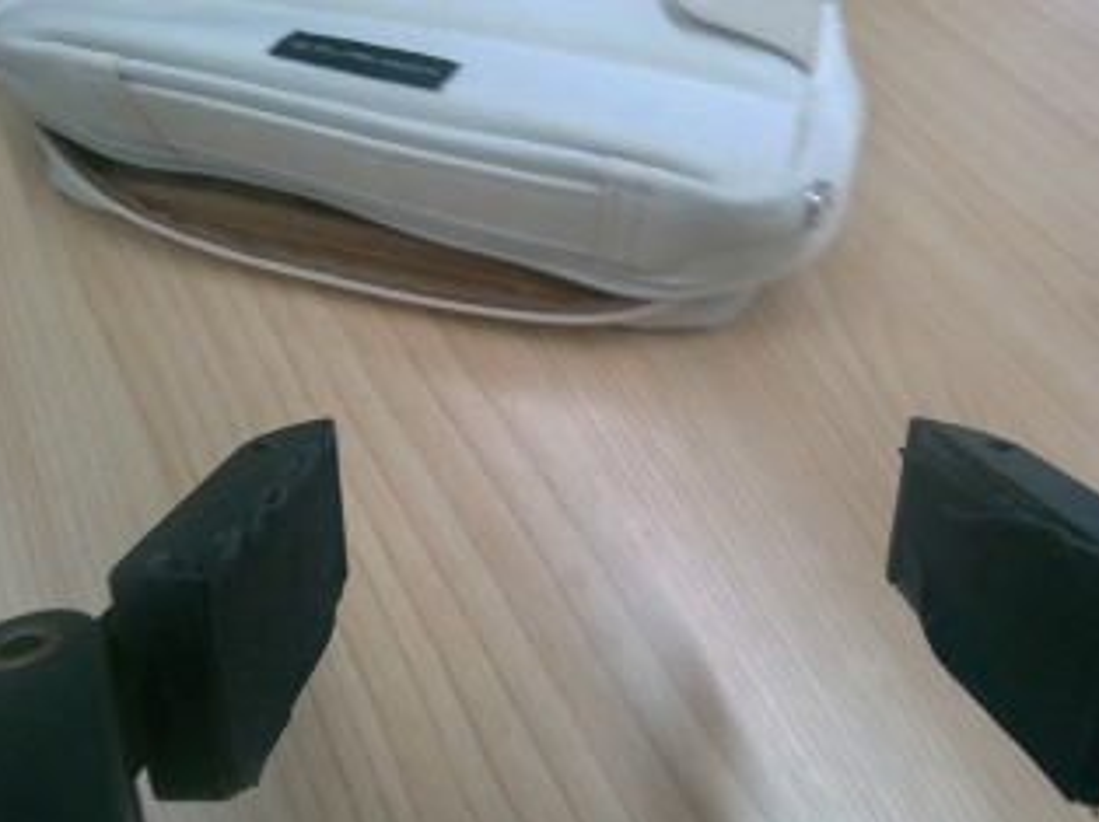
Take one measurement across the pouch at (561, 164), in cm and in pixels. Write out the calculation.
Actual size ≈ 21.2 cm
Edge pixels: (47, 164), (855, 164)
Size in the image = 855 - 47 = 808 px
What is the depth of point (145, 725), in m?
0.063
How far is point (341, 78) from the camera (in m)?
0.166
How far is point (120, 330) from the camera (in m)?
0.196
